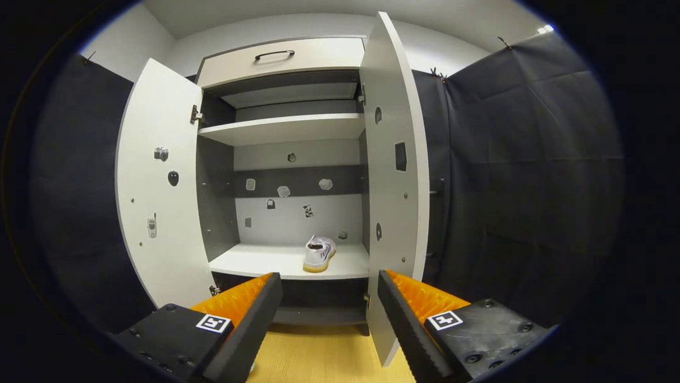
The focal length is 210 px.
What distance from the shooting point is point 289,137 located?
657 mm

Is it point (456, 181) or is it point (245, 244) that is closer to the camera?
point (245, 244)

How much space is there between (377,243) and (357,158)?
43.9cm

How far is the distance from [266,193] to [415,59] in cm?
145.0

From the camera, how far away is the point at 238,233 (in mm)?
731

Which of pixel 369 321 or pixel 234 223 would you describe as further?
pixel 234 223

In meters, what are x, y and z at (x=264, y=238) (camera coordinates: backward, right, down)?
(-0.746, -0.302, 0.215)

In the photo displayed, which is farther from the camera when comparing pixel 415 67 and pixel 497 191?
pixel 415 67

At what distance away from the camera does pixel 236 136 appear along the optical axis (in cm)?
55.0

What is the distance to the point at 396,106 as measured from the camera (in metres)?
0.246

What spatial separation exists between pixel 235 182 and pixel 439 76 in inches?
59.62

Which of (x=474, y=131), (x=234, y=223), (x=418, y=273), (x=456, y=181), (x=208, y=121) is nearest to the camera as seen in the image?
(x=418, y=273)

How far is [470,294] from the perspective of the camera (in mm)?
826

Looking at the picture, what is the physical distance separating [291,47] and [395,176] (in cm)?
51.8

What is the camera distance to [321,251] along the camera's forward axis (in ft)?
1.704

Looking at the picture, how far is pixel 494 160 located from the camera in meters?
0.796

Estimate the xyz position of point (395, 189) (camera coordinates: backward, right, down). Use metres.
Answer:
(-0.286, 0.081, -0.003)

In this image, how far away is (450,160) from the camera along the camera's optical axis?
110.1 centimetres

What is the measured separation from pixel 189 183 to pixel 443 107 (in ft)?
4.655

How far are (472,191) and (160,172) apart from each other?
51.00 inches

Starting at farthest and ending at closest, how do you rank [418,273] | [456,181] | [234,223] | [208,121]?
[456,181], [234,223], [208,121], [418,273]

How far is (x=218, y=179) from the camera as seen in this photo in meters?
0.591

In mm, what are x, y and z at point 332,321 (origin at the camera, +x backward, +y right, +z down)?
(-480, -16, 438)
